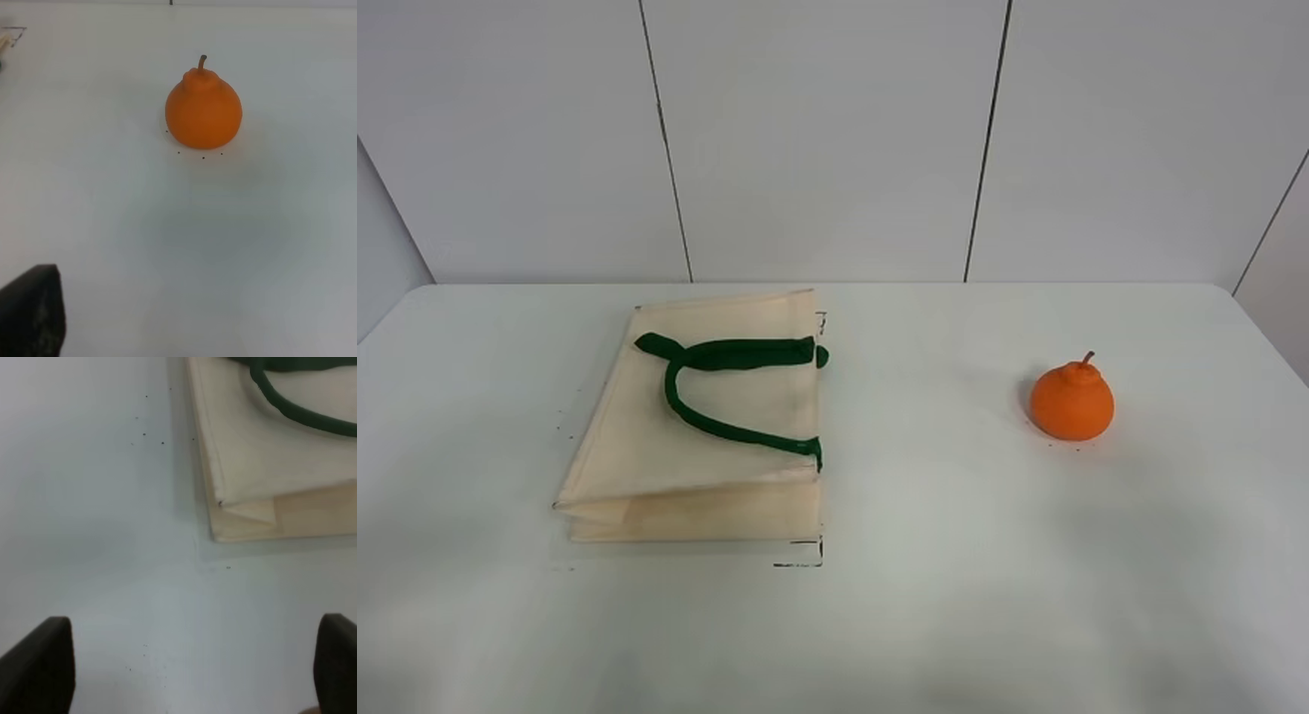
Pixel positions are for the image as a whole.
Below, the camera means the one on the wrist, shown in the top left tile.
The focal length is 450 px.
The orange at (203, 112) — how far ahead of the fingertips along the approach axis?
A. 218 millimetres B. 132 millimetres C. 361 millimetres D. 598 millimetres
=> C
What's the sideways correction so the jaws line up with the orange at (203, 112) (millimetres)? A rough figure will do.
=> 6 millimetres left
